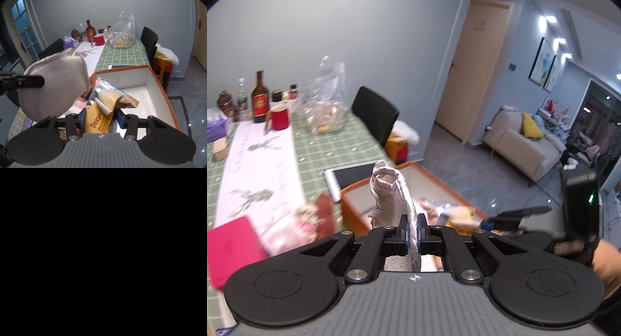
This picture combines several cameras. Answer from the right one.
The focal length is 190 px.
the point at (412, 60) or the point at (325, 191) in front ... the point at (325, 191)
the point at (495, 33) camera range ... 1815 millimeters
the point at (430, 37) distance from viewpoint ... 1125 millimeters
